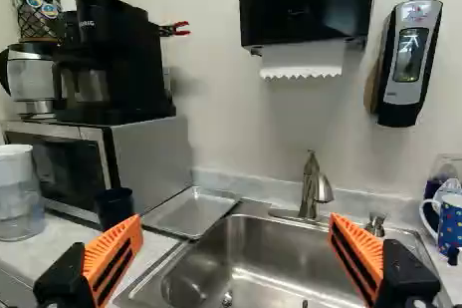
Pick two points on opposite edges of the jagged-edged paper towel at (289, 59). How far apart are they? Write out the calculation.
Physical size ≈ 19.8 cm
Opposite edges: (261, 60), (342, 58)
Size in the image = √((342 − 261)² + (60 − 58)²) = 81 px
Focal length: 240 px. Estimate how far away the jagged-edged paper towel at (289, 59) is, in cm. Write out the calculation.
Distance = focal length × physical size / size in the image = 240 × 19.8 / 81 = 58.7 cm
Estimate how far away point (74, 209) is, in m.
0.75
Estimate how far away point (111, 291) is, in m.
0.14
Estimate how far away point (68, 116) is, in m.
0.72
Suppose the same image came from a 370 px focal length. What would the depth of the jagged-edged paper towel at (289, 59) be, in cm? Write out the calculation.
Distance = focal length × physical size / size in the image = 370 × 19.8 / 81 = 90.4 cm
